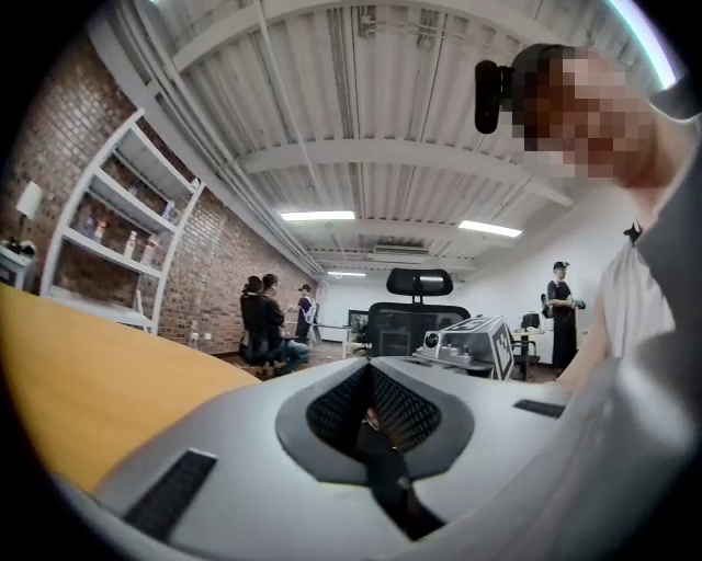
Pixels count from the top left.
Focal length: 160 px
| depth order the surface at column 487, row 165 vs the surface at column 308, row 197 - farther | the surface at column 308, row 197 |
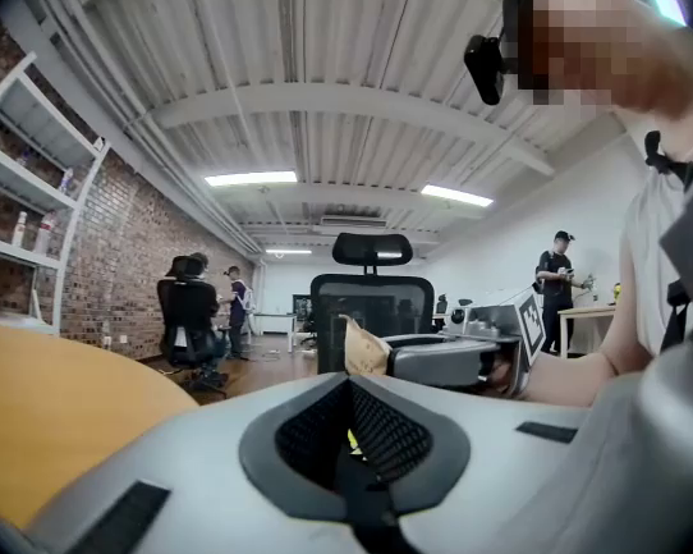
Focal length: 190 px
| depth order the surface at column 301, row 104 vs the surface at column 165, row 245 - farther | the surface at column 165, row 245 |
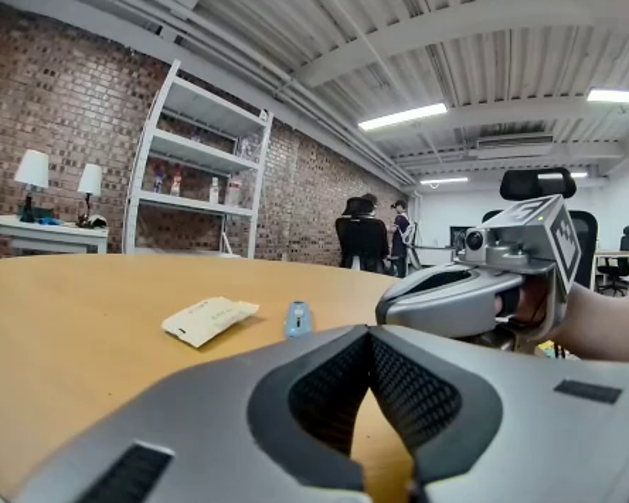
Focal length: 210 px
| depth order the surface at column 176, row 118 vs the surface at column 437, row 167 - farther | the surface at column 437, row 167 |
